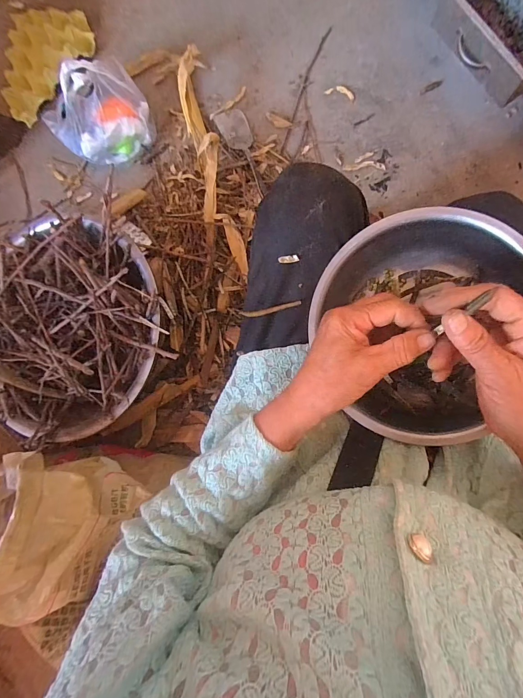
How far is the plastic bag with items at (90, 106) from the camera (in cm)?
67.3
